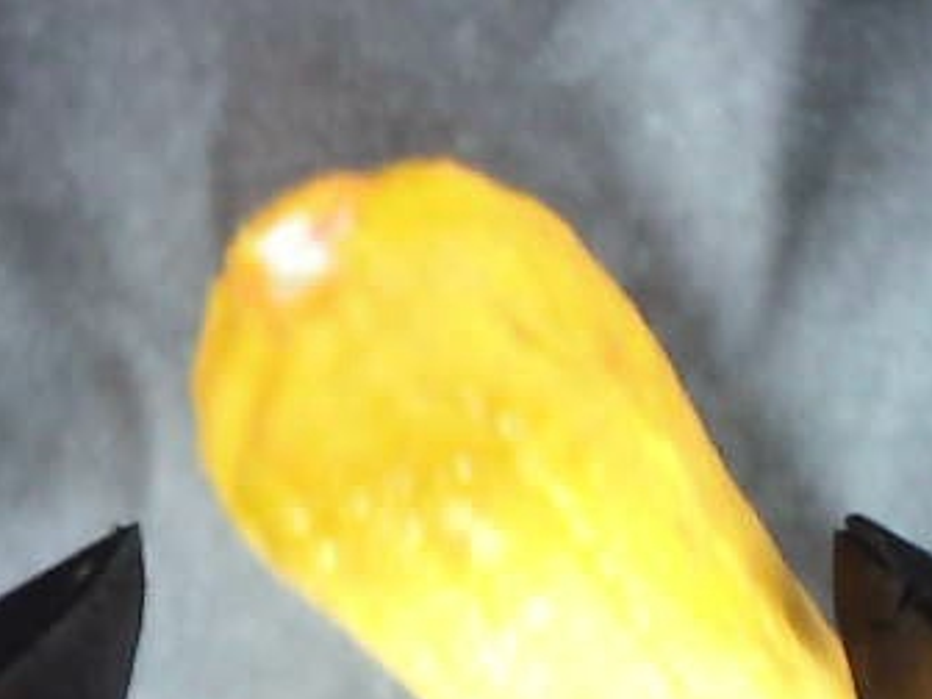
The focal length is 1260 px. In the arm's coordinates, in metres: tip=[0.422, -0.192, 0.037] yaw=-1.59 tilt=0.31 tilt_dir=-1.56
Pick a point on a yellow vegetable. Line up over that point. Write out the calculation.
Yellow vegetable: at (528, 672)
Going straight down, the gripper lands at: (491, 564)
Gap right in the image ≈ -0.002 m
Gap up in the image ≈ -0.003 m
Image right, in the arm's axes = (cos(yaw), sin(yaw)) = (cos(-1.59), sin(-1.59)) = (-0.019, -1.000)
Image up, in the arm's axes = (-sin(yaw), cos(yaw)) = (1.000, -0.019)
Move = gap right × image right + gap up × image up = -0.002 × (-0.019, -1.000) + (-0.003) × (1.000, -0.019) = (-0.003, 0.002) m
Goal = tip + move = (0.422, -0.192) + (-0.003, 0.002) = (0.419, -0.190) m
Length of the move = √((-0.003)² + 0.002²) = 0.004 m
Lined up to begin with (within 0.02 m)? 0.004 < 0.02, so yes
